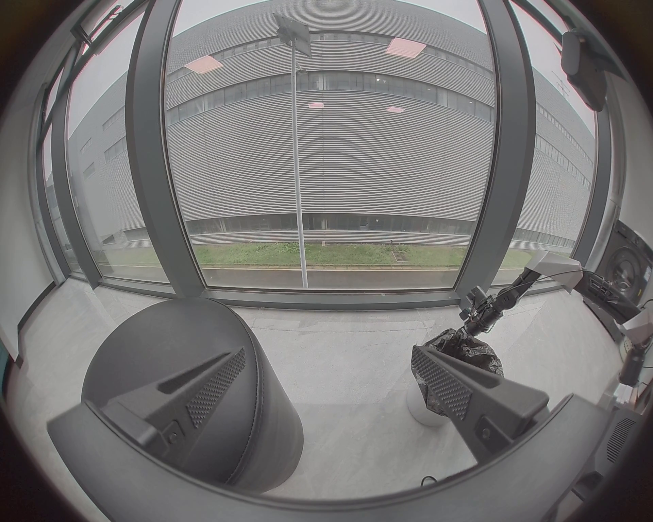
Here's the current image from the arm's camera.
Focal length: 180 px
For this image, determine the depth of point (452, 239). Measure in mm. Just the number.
707
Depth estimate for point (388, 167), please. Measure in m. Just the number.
0.577
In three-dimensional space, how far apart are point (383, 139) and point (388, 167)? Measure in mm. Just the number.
105
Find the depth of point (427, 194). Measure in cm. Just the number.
61.7
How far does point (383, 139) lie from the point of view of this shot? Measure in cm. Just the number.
52.6
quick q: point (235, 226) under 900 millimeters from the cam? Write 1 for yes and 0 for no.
1
